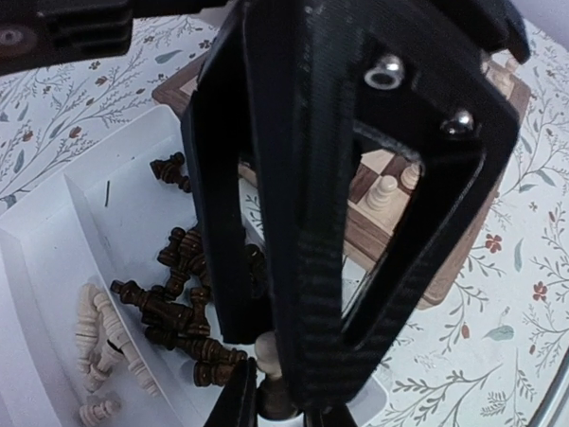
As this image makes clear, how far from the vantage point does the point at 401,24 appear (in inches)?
1.64

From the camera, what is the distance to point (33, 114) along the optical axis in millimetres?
289

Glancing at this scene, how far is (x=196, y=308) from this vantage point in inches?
7.76

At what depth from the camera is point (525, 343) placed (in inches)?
7.53

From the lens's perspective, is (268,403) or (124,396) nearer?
(268,403)

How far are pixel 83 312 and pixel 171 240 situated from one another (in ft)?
0.28

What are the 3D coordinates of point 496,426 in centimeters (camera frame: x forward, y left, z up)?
(16.7, -15.7, -15.7)

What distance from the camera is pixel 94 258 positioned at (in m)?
0.19

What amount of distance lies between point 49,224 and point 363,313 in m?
0.28

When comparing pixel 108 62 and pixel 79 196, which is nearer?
pixel 79 196

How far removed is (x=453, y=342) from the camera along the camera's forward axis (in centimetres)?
19.6

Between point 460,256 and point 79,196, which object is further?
point 79,196

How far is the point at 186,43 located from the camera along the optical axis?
12.81 inches

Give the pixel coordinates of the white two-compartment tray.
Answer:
[22,299]

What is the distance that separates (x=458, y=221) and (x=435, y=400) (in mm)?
186

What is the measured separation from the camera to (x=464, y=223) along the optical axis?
6.2 cm

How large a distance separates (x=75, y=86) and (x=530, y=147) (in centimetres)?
51.3

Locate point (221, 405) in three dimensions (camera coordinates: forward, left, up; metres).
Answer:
(0.066, 0.015, -0.046)
